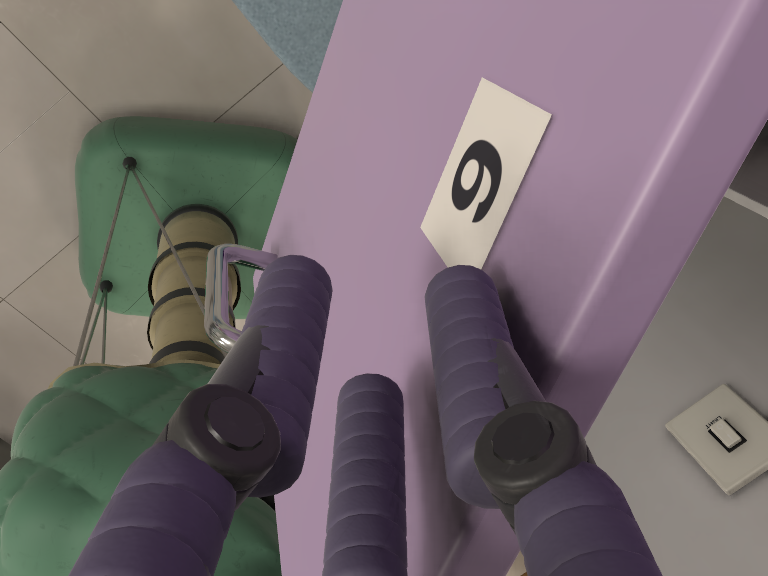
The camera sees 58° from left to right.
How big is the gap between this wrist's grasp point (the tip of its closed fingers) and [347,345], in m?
0.087

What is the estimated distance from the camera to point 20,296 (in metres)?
1.736

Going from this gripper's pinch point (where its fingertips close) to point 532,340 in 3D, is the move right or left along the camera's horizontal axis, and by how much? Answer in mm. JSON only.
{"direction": "right", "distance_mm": 27}

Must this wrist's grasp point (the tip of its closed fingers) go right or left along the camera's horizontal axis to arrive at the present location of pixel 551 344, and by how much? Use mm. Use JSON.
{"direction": "right", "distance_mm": 29}

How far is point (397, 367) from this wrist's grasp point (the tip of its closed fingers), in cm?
4.5

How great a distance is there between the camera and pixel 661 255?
0.108 metres

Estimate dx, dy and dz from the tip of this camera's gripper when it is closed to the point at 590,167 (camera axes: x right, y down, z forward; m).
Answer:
(0.036, -0.034, -0.013)

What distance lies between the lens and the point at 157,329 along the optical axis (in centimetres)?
114.3

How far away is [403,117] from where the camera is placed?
0.712 ft

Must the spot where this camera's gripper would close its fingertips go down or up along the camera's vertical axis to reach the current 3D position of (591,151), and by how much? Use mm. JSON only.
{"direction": "up", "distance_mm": 37}

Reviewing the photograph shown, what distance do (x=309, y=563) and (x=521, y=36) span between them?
152 millimetres

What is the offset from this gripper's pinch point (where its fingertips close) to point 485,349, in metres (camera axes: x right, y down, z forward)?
(0.017, -0.004, -0.021)

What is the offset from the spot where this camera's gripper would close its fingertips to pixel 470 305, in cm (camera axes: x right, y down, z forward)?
(1.6, -1.1, -1.1)

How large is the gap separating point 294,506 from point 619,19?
174 mm

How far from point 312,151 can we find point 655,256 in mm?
251

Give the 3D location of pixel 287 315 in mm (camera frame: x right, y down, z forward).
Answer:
(-16, 4, 112)

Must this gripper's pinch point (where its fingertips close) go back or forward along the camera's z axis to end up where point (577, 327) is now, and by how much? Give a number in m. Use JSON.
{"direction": "back", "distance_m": 0.018}

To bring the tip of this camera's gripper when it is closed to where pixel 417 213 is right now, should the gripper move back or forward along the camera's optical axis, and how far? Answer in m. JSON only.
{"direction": "forward", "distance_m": 0.057}

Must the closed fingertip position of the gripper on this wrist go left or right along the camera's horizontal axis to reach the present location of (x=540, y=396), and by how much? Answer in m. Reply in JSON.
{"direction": "right", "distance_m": 0.024}

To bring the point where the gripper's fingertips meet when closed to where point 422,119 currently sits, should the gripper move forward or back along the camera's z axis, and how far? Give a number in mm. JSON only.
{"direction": "forward", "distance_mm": 71}
